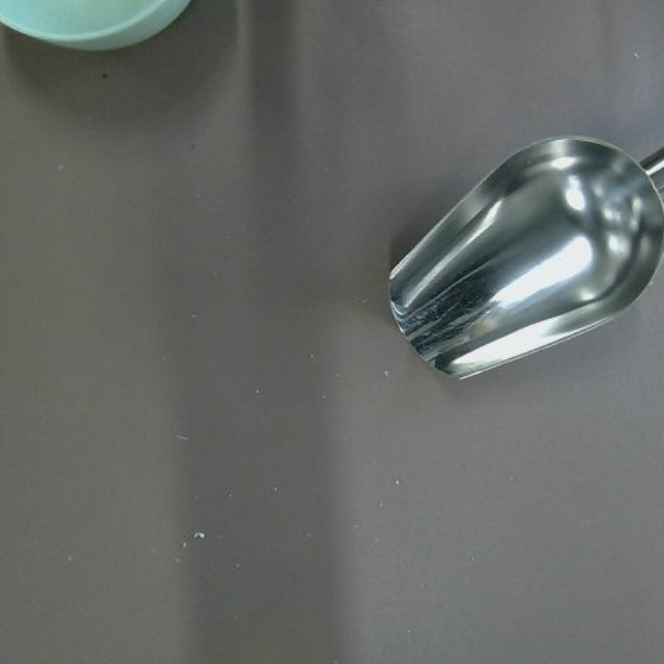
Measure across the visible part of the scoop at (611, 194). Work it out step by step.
Physical size ≈ 7.6 cm
Endpoints: (565, 138), (662, 257)
Size in pixels = √((662 − 565)² + (257 − 138)²) = 154 px
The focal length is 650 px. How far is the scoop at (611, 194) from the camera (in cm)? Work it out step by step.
Distance = focal length × physical size ÷ size in pixels = 650 × 7.6 ÷ 154 = 32.1 cm
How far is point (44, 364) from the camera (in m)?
0.375
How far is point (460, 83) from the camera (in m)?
0.361
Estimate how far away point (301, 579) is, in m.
0.373
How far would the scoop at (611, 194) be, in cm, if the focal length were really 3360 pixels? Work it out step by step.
Distance = focal length × physical size ÷ size in pixels = 3360 × 7.6 ÷ 154 = 165.8 cm
